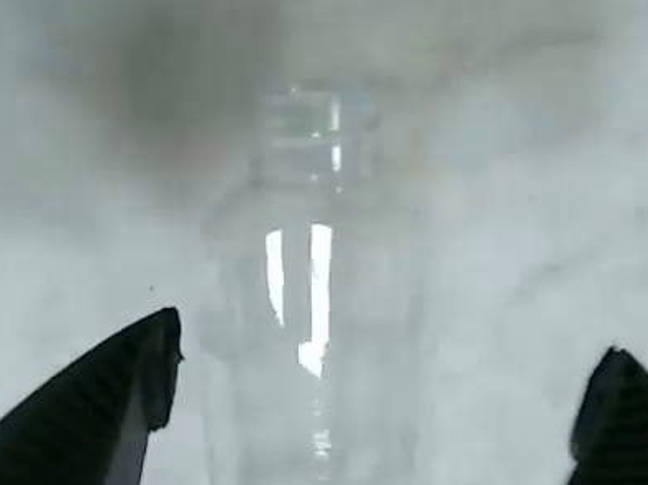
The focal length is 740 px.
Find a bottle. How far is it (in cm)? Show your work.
Pixel: (312, 398)
Edge pixels: (217, 368), (416, 365)
Size in the image = sqrt((416 - 217)**2 + (368 - 365)**2) = 199 px
Physical size ~ 4.4 cm
Depth = focal length * physical size / size in the image = 740 * 4.4 / 199 = 16.4 cm
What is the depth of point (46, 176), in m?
0.149
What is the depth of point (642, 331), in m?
0.157
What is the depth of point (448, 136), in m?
0.144
